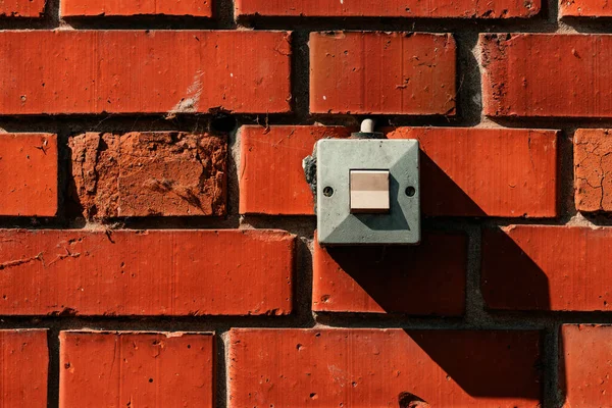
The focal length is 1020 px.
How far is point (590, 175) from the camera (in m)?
0.789
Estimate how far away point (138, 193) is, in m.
0.791
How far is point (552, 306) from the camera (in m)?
0.785
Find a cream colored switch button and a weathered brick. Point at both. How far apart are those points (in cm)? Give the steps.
Cream colored switch button: pixel (369, 191), depth ~ 74.4 cm
Weathered brick: pixel (445, 169), depth ~ 78.8 cm
Offset in the image plane ~ 6.4 cm
Depth offset = 78.8 - 74.4 = 4.4 cm
Straight-line distance = sqrt(offset in the image plane**2 + depth offset**2) = sqrt(6.4**2 + 4.4**2) = 7.8 cm
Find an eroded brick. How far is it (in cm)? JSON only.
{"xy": [149, 173], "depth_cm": 79.3}
